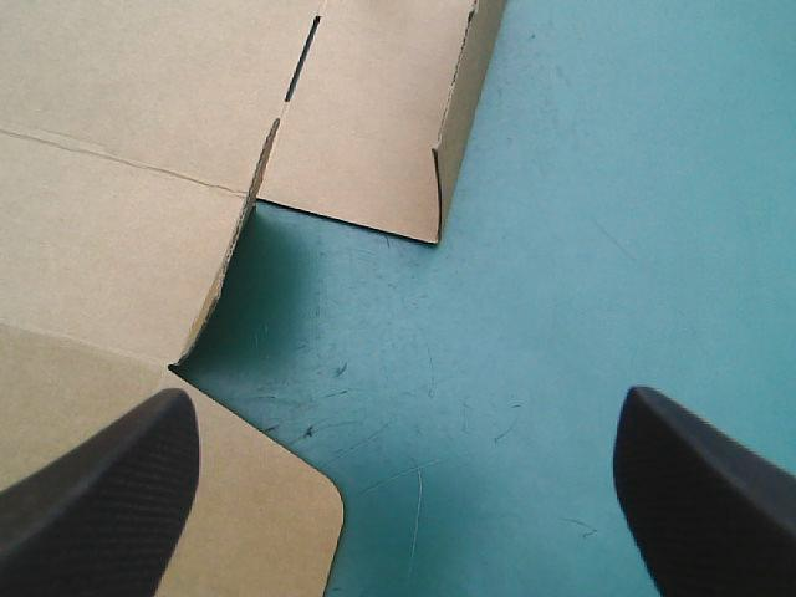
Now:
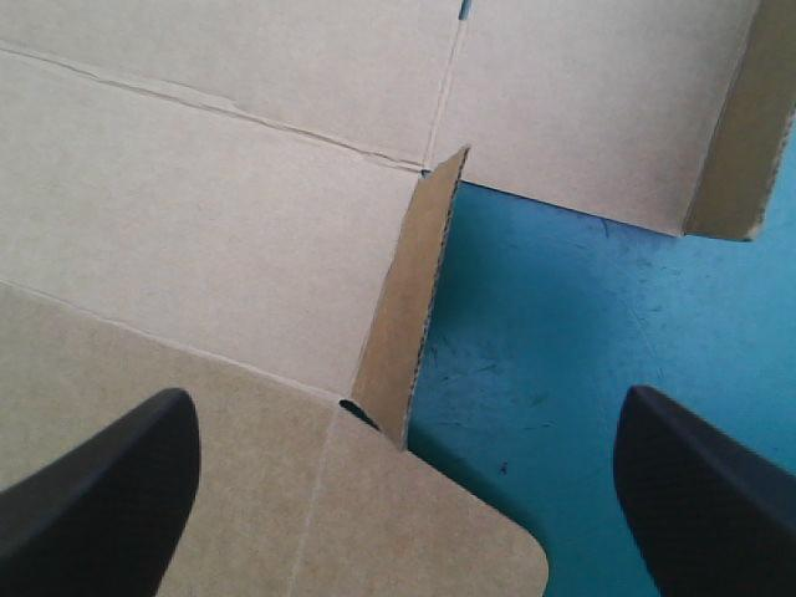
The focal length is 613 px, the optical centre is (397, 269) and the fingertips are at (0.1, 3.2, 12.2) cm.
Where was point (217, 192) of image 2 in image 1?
[79, 208]
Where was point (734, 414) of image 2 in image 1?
[480, 370]
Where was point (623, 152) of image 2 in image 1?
[395, 187]
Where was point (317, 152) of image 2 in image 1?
[170, 184]
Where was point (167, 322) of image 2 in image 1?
[14, 307]
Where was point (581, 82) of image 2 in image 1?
[367, 143]
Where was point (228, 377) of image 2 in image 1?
[65, 351]
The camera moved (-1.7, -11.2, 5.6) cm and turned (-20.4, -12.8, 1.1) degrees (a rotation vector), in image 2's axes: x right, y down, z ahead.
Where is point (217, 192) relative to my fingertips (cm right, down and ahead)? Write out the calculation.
Match in image 1: (79, 208)
Lens distortion: small
Without the rotation = (79, 208) rotated by (20.4, 12.8, -1.1) degrees = (213, -10)
Shift in y = -10 - 192 = -202 px
Pixels from centre = -10 - 269 = -279 px
Depth = (focal length * move down - pixels from centre * move ahead) / shift = (613 * (-11.2) - (-279) * 5.6) / (-202) = (-6865.6 - (-1562.4)) / (-202) = -5303.2 / (-202) = 26.3 cm
Right of the camera = (x - centre x) * depth / focal length = (217 - 397) * 26.3 / 613 = -7.7 cm
Down from the camera = (y - centre y) * depth / focal length = (192 - 269) * 26.3 / 613 = -3.3 cm
Offset = (right, down, depth) - fingertips = (-7.7, -3.3, 26.3) - (0.1, 3.2, 12.2) = (-7.8, -6.5, 14.1) cm
Between the fingers? no
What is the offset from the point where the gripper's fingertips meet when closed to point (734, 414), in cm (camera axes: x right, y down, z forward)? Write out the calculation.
Match in image 1: (480, 370)
Lens distortion: small
Without the rotation = (480, 370) rotated by (20.4, 12.8, -1.1) degrees = (629, 145)
Shift in y = 145 - 414 = -269 px
Pixels from centre = 145 - 269 = -124 px
Depth = (focal length * move down - pixels from centre * move ahead) / shift = (613 * (-11.2) - (-124) * 5.6) / (-269) = (-6865.6 - (-694.4)) / (-269) = -6171.2 / (-269) = 22.9 cm
Right of the camera = (x - centre x) * depth / focal length = (734 - 397) * 22.9 / 613 = 12.6 cm
Down from the camera = (y - centre y) * depth / focal length = (414 - 269) * 22.9 / 613 = 5.4 cm
Offset = (right, down, depth) - fingertips = (12.6, 5.4, 22.9) - (0.1, 3.2, 12.2) = (12.5, 2.2, 10.7) cm
Between the fingers? no
